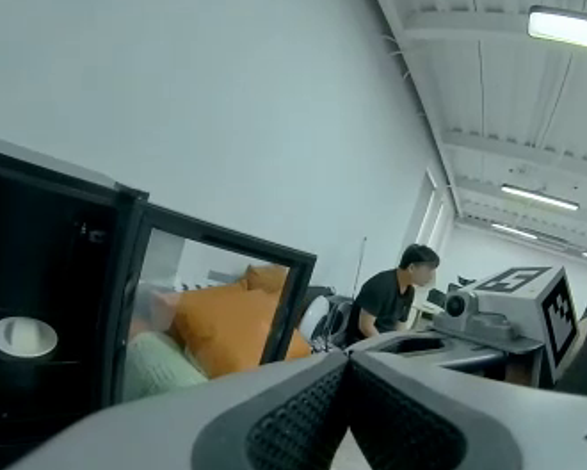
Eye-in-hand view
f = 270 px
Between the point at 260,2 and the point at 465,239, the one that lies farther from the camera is the point at 465,239.
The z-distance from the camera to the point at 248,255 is 552mm.
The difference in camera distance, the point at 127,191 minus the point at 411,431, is 417mm.
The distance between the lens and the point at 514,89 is 1796mm.
